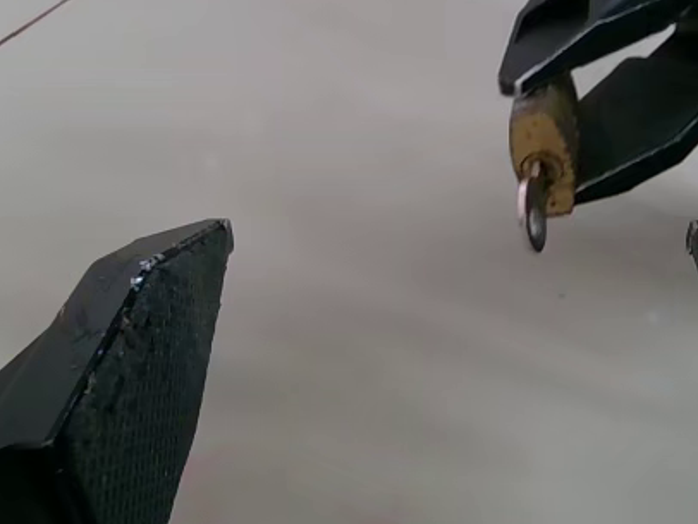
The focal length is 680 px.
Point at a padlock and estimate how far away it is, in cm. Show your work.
Location: (544, 133)
Endpoints: (511, 163), (576, 163)
Size in the image = 576 - 511 = 65 px
True size ≈ 1.1 cm
Depth = focal length · true size / size in the image = 680 · 1.1 / 65 = 11.5 cm
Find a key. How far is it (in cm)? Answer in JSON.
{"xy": [532, 207], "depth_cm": 11.8}
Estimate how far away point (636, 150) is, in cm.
13.2
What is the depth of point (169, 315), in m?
0.076
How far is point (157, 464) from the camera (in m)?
0.069
